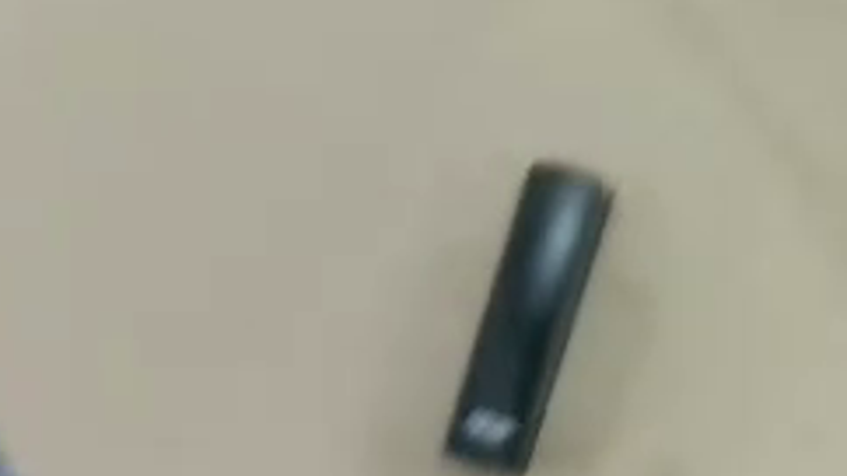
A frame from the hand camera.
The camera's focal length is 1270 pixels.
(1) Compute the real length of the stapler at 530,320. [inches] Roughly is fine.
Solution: 4
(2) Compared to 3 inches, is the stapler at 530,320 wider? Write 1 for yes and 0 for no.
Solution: 0
